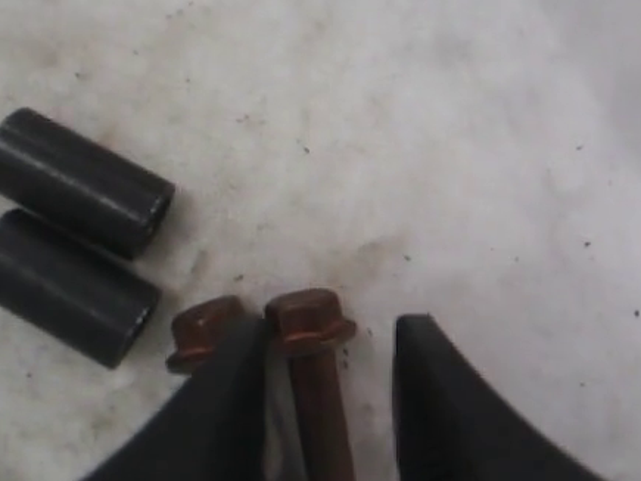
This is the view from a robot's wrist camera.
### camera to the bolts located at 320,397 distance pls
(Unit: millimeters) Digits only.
150

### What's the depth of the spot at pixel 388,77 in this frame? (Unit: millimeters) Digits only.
159

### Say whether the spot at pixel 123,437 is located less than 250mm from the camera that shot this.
yes

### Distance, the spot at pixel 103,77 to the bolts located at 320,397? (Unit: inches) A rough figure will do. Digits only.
3

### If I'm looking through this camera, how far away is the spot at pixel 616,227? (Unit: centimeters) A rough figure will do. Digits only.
16

